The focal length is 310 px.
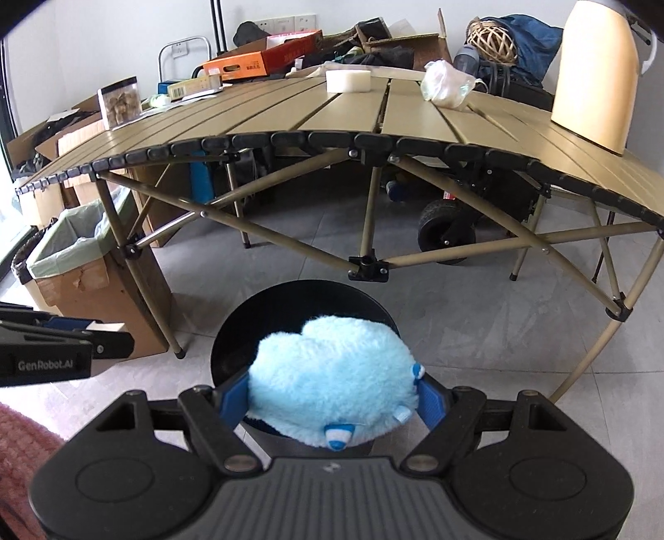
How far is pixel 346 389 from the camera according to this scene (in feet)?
0.373

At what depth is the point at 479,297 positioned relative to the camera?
0.763 m

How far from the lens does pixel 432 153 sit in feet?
0.591

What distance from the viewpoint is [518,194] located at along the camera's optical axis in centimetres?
83.0

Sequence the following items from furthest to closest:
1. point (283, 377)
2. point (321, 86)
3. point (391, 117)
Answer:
point (321, 86) > point (391, 117) > point (283, 377)

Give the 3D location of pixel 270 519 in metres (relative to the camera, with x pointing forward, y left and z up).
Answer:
(0.041, 0.010, -0.036)

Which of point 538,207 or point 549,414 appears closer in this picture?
point 549,414

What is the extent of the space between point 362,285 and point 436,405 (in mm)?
705

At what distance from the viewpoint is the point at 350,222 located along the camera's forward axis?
102.5cm

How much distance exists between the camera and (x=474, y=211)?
2.339 ft

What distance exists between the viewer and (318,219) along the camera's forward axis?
40.99 inches

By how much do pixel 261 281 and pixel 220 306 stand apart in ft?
0.431

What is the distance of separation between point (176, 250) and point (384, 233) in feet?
2.297

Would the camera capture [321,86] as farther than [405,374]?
Yes

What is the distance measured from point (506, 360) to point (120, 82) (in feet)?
3.285

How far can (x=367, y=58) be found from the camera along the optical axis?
0.562m

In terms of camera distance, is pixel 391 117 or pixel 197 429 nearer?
pixel 197 429

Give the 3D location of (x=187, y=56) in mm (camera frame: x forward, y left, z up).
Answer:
(958, 666, 1105)

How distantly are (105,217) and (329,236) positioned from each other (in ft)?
2.183

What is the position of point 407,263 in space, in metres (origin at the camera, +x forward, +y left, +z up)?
(0.357, -0.087, 0.042)

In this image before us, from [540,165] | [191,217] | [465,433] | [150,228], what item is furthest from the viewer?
[150,228]

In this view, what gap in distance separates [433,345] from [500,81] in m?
0.639

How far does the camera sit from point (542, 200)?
0.624m
